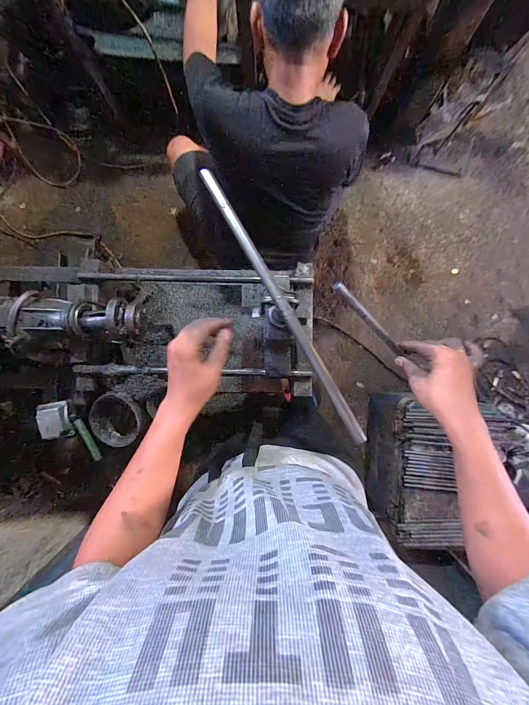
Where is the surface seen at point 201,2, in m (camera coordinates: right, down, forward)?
(-0.156, -0.867, 0.737)

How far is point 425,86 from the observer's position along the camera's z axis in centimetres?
117.8

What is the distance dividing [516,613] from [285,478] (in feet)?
0.854

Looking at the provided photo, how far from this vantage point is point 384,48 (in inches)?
44.63

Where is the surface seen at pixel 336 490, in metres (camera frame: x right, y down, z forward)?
(0.095, 0.182, 0.394)

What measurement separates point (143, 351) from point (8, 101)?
145.0 centimetres

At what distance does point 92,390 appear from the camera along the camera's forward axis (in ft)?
2.226

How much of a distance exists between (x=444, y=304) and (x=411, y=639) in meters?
1.470

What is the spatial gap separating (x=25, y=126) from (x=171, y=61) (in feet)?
2.397

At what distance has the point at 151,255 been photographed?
4.557 ft

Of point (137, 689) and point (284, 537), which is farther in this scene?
point (284, 537)

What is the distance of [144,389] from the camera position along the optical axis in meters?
0.671

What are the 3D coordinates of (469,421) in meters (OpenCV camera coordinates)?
(0.252, 0.085, 0.367)

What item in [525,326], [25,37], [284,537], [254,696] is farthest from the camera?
[525,326]

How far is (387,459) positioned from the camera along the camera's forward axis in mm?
1088

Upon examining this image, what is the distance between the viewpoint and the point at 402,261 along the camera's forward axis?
1397 millimetres

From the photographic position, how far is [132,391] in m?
0.672

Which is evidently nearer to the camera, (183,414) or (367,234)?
(183,414)

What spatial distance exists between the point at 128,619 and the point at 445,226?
169.5cm

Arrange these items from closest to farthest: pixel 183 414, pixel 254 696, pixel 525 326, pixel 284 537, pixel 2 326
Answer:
pixel 254 696 < pixel 284 537 < pixel 183 414 < pixel 2 326 < pixel 525 326

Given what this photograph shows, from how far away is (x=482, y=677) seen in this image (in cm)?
19.7

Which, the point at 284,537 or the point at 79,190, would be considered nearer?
the point at 284,537

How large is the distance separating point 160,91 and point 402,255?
1.225m
